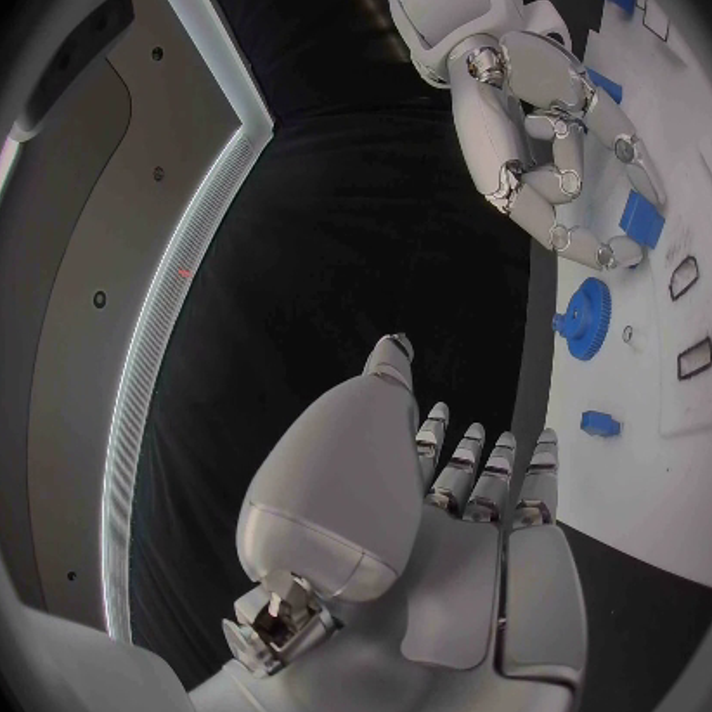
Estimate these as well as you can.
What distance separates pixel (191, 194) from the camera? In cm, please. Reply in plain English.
The depth of pixel (191, 194) is 105.2 cm.

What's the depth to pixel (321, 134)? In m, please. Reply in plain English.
The z-distance from the camera to pixel (321, 134) is 1.068 m.

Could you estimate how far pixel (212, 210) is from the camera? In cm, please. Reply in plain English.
The z-distance from the camera to pixel (212, 210) is 116.0 cm.

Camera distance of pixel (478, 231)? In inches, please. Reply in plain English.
The estimated depth of pixel (478, 231) from the camera is 25.1 in.

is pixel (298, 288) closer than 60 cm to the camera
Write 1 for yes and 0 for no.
0

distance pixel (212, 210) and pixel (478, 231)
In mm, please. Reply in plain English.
A string stretched from pixel (212, 210) to pixel (478, 231) would measure 1401 mm.

